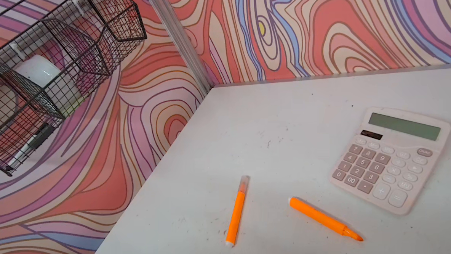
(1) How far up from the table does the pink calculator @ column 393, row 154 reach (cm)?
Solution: 4.0
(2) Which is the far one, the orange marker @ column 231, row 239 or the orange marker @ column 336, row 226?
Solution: orange marker @ column 231, row 239
